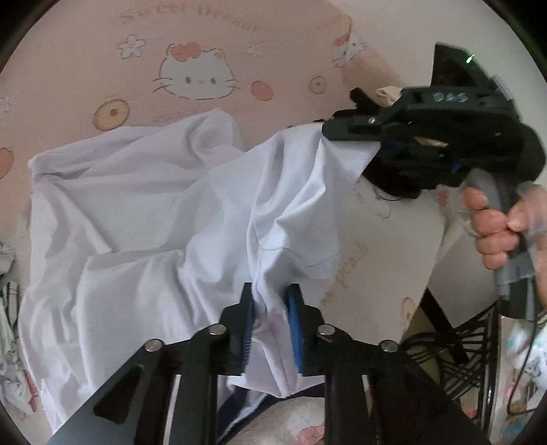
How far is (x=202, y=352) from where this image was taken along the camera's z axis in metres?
0.063

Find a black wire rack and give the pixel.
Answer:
(462, 349)

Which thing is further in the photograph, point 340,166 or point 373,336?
point 373,336

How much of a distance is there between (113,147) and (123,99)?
131 mm

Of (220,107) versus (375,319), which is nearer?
(375,319)

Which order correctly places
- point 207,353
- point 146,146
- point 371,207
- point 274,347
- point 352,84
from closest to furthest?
point 207,353 < point 274,347 < point 146,146 < point 371,207 < point 352,84

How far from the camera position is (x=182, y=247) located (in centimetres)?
19.5

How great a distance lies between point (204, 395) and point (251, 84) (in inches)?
20.28

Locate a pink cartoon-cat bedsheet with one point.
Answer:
[85,62]

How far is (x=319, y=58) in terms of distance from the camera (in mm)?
459

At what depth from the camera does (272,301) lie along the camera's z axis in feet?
0.333

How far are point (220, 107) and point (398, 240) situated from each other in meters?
0.414

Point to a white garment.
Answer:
[144,219]

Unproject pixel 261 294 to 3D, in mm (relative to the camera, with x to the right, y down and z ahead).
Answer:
(-5, 32, 103)

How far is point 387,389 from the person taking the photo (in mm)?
45

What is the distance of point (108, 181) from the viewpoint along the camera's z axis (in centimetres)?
18.0

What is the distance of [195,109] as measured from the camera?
321mm

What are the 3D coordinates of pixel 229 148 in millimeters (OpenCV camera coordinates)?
(-57, -111, 266)

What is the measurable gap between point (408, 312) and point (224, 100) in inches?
19.90

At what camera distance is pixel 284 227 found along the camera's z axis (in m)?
0.109
